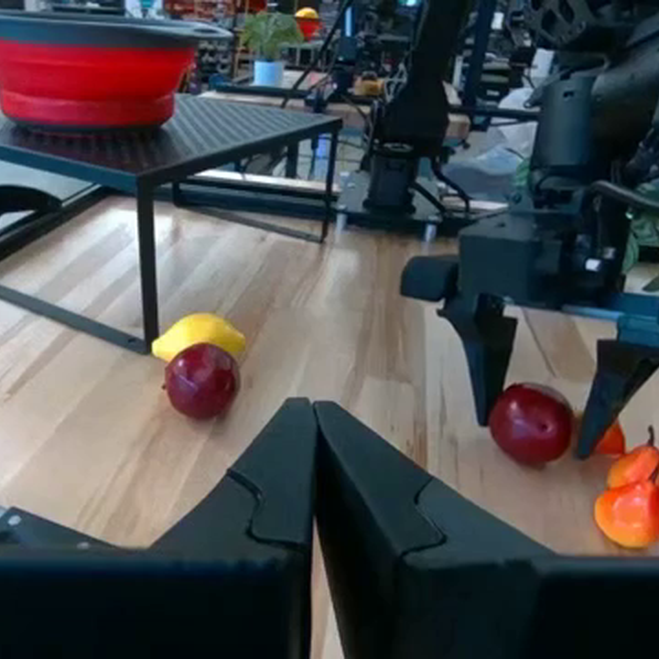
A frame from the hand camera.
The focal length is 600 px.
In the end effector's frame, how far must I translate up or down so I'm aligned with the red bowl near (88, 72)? 3.4 in up
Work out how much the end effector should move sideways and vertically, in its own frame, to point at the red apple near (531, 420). 6.0 in right, then 4.4 in down
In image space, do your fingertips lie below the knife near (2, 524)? no
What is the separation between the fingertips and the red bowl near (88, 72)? about 15.4 in
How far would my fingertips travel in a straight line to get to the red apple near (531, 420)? about 11.2 in
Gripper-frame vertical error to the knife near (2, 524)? 5.0 in down
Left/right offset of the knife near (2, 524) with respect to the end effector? 5.2 in left
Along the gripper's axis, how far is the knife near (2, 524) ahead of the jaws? about 5.5 in
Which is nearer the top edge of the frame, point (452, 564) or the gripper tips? the gripper tips
